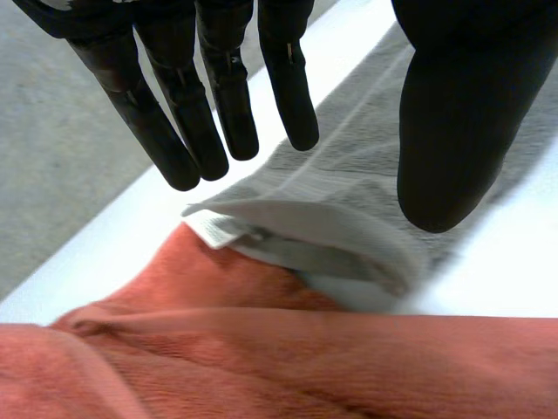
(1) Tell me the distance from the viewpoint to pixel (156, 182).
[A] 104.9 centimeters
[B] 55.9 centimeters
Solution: B
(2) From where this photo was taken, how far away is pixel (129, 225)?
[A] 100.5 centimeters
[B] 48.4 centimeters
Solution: B
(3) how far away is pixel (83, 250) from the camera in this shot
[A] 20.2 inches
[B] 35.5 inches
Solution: A
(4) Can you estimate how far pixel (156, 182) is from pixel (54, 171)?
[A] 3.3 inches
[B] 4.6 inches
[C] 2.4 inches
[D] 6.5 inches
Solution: D
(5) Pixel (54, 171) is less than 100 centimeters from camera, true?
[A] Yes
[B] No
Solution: A
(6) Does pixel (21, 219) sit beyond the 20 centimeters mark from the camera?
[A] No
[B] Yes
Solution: B
